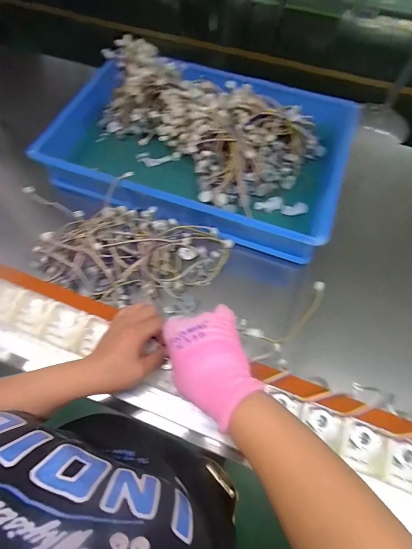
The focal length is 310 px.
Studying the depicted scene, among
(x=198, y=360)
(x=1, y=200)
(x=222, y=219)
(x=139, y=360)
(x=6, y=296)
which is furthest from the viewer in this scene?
(x=1, y=200)

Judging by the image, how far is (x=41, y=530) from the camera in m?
0.193

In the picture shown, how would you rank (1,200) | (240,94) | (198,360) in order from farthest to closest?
(1,200)
(240,94)
(198,360)

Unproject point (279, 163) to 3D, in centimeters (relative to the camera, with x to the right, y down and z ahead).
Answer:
(16.2, -24.6, 68.3)

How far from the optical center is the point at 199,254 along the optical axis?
0.598 metres

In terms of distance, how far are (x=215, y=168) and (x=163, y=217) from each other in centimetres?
16.2

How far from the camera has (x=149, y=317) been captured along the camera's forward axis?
0.377 m

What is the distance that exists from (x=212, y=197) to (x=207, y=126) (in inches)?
5.47

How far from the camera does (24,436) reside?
251 mm

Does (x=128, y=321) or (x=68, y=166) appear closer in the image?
(x=128, y=321)

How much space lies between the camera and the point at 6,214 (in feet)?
2.422

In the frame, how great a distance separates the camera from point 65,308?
1.394 feet

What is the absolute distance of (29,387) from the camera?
339 mm

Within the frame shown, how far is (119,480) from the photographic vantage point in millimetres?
238

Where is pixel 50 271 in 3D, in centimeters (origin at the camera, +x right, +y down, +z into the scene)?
(-28.9, -0.6, 57.1)

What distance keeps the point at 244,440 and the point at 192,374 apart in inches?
2.98

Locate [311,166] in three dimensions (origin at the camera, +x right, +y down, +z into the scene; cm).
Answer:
(24.1, -24.8, 70.7)

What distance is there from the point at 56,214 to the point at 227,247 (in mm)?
395

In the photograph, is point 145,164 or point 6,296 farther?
point 145,164

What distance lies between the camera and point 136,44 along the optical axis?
0.745m

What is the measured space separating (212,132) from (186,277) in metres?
0.293

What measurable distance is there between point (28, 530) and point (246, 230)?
0.508m

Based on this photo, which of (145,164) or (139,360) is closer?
(139,360)
